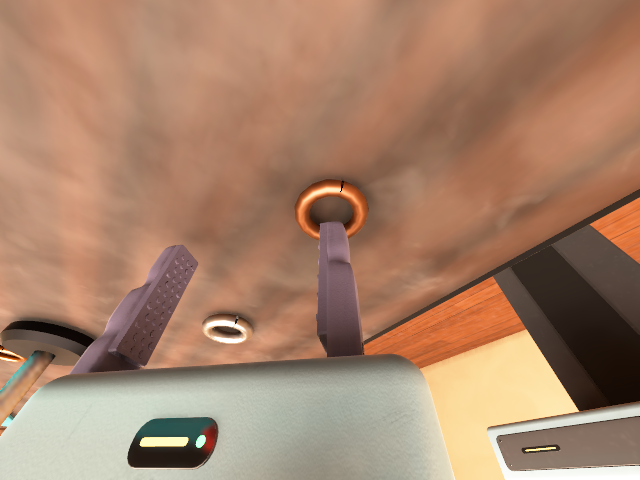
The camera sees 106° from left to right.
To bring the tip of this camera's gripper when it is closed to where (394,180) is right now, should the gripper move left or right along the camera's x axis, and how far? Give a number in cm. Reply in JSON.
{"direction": "right", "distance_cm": 3.4}

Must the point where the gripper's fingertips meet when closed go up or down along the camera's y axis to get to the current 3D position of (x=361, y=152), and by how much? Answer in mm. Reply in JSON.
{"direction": "up", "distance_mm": 36}

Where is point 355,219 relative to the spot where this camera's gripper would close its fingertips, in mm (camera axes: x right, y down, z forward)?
(17, -8, 2)

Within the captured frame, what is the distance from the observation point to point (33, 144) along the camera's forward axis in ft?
0.342

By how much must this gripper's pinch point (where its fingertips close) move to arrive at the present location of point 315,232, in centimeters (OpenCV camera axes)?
(-0.3, -0.2, 0.8)

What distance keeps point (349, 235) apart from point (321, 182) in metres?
0.033

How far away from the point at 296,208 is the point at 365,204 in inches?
1.32

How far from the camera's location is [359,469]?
4.0 centimetres

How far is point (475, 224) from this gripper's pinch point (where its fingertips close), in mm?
85

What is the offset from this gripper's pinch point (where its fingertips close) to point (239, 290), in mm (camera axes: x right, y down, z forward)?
(-60, 40, 58)

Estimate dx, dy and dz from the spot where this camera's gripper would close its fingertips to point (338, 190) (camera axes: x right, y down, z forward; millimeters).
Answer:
(7, -20, -11)

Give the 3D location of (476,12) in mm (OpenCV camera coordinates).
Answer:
(48, -70, 73)

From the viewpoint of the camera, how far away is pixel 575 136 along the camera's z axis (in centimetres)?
9.8

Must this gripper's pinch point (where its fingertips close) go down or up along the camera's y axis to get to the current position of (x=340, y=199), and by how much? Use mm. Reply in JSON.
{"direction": "up", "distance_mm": 18}

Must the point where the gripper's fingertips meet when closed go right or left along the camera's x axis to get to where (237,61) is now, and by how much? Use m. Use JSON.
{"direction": "left", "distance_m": 0.029}

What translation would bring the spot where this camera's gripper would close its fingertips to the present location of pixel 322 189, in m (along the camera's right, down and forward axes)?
(0.000, -0.021, -0.010)

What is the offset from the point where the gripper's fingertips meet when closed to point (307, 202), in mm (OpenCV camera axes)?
(-7, -15, -6)

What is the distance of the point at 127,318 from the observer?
9.4 centimetres

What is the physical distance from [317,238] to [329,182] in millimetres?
33

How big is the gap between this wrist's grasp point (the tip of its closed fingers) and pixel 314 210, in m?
0.015
